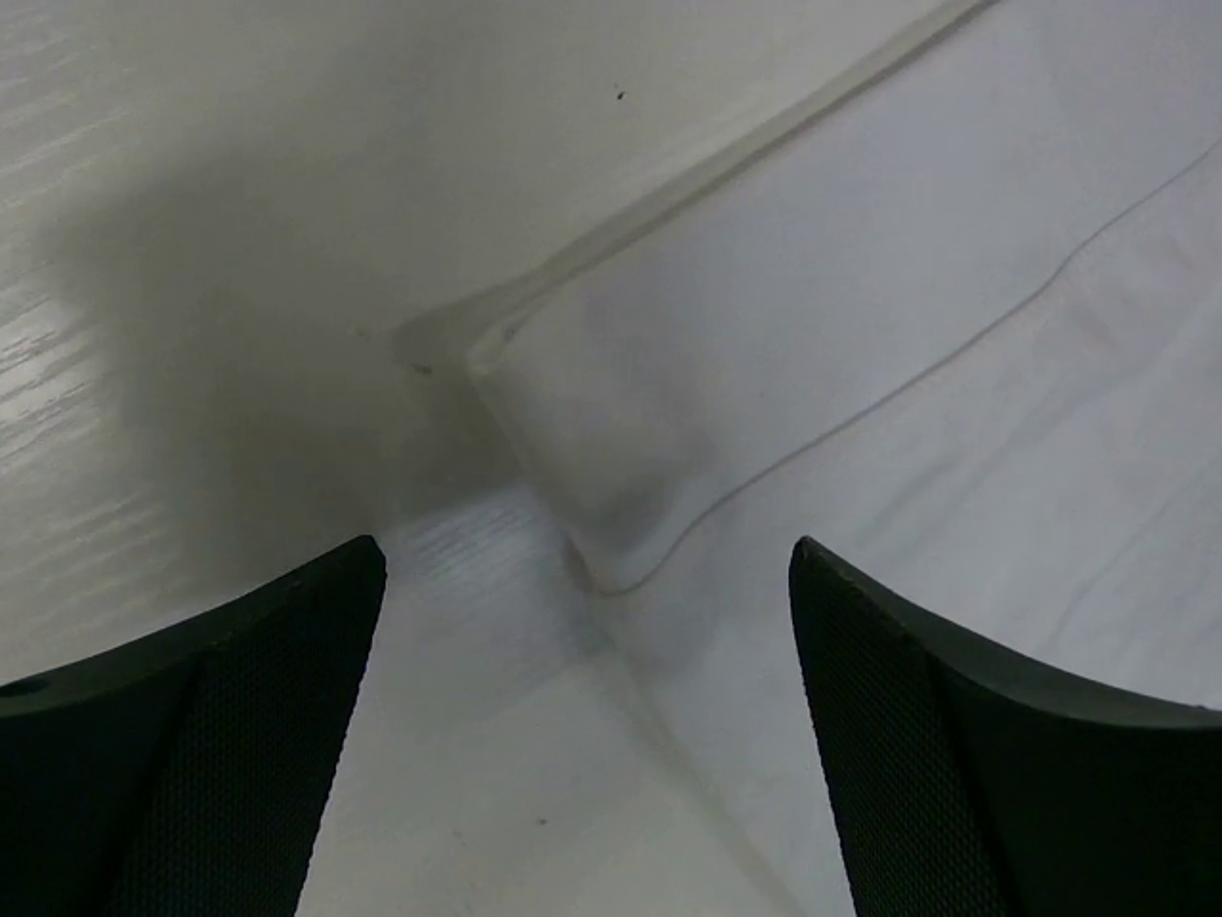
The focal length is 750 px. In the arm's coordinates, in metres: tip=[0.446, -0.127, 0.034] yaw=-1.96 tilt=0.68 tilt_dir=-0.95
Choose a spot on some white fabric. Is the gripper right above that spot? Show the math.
White fabric: at (1007, 405)
Where the gripper would land: (549, 514)
Gap right in the picture ~ 0.134 m
Gap up in the picture ~ 0.013 m
Picture right, in the arm's axes = (cos(yaw), sin(yaw)) = (cos(-1.96), sin(-1.96)) = (-0.379, -0.925)
Picture up, in the arm's axes = (-sin(yaw), cos(yaw)) = (0.925, -0.379)
Move = gap right * picture right + gap up * picture up = 0.134 * (-0.379, -0.925) + 0.013 * (0.925, -0.379) = (-0.039, -0.129) m
New position = tip + move = (0.446, -0.127) + (-0.039, -0.129) = (0.407, -0.256) m
Distance to move = sqrt((-0.039)**2 + (-0.129)**2) = 0.135 m
Lined up (within 0.02 m)? 0.135 >= 0.02, so no
